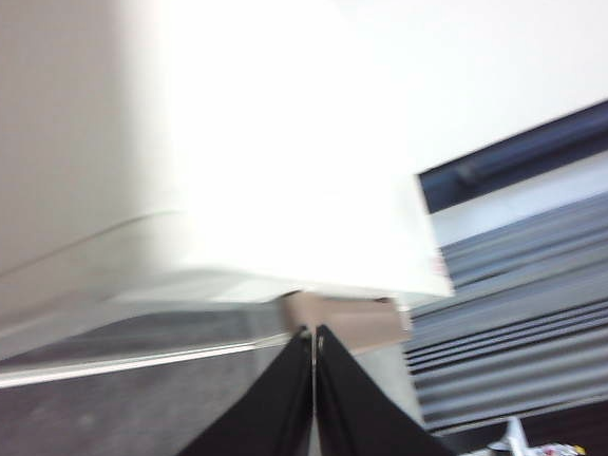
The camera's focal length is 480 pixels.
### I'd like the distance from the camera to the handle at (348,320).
Around 8.3 inches.

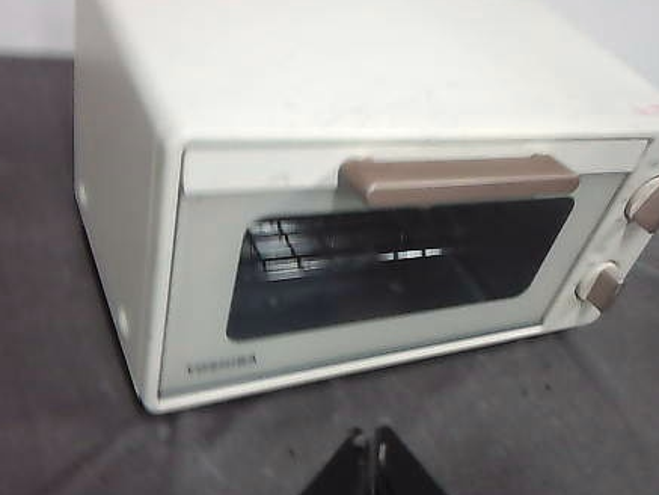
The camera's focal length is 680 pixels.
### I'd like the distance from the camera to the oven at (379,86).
Around 14.2 inches.

